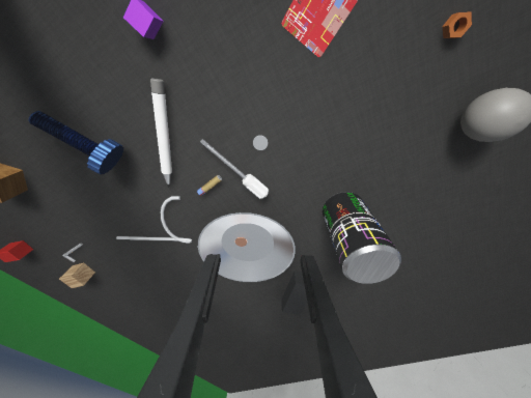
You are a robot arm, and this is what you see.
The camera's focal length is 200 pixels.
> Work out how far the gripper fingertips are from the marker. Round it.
9 inches.
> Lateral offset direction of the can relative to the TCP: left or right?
Right.
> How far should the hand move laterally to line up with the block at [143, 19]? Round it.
Left: 5 inches.
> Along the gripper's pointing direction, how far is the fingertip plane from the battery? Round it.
7 inches.
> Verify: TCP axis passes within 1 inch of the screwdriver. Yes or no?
No.
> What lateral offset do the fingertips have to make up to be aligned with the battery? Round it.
Left: 3 inches.
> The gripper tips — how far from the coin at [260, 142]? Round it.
8 inches.
